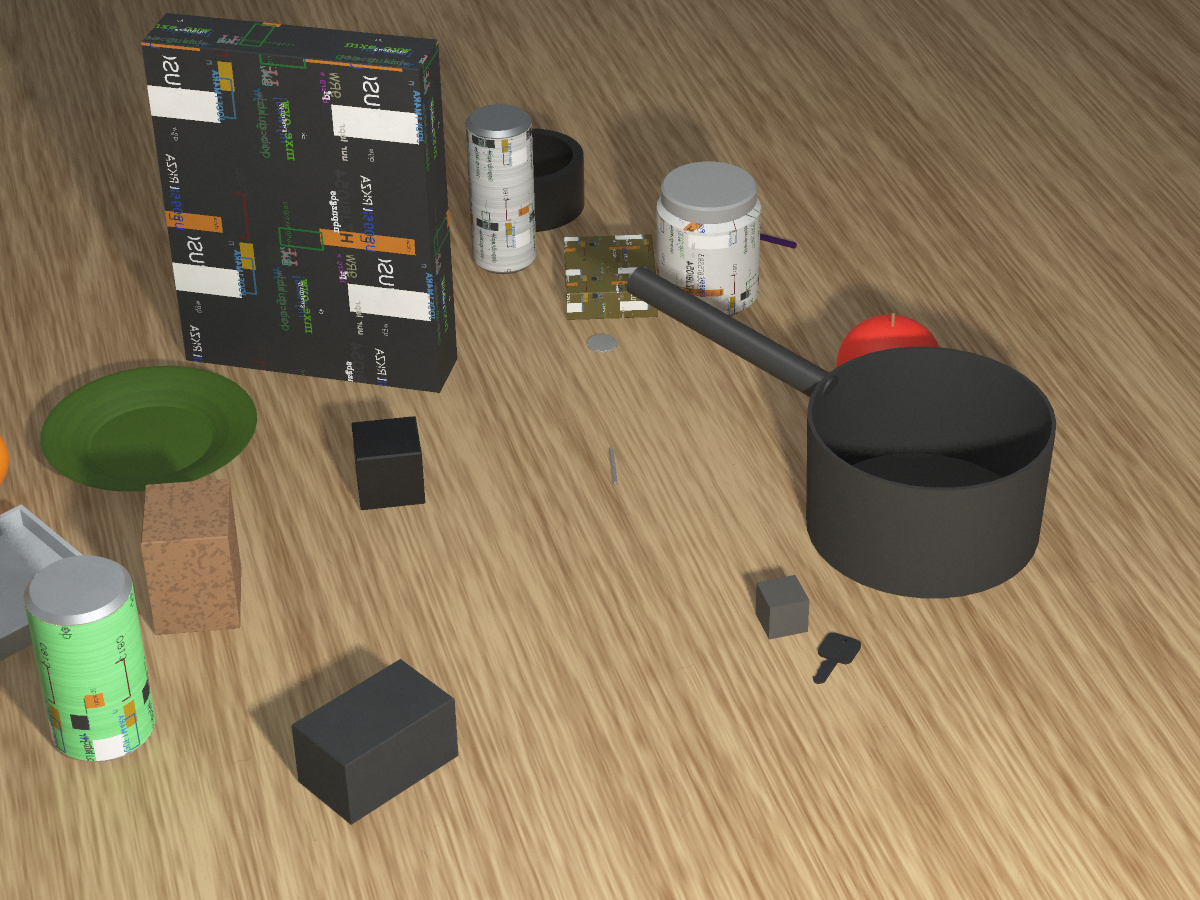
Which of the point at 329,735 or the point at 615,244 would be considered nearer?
the point at 329,735

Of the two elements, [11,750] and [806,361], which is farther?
[806,361]

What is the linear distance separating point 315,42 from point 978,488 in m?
0.57

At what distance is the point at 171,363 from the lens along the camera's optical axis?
188.3 centimetres

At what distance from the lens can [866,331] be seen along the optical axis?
1.78 m

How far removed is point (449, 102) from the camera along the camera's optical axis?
2.22m

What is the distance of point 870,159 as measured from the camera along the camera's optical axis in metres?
2.13

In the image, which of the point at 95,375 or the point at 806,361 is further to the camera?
the point at 95,375

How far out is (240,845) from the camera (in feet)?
4.80

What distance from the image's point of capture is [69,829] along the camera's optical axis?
1.48 m

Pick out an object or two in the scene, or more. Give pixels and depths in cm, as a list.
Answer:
- block (388, 463): 170.6 cm
- can (501, 188): 192.8 cm

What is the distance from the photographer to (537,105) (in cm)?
221.5

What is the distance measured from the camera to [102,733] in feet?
4.93

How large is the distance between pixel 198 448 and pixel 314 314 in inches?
5.41

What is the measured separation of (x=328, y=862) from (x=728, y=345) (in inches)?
19.41

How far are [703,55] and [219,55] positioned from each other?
69.4cm

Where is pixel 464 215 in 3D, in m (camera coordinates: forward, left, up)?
(2.058, 0.116, 0.201)

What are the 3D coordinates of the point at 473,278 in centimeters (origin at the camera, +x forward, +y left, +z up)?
(197.7, 10.4, 14.1)
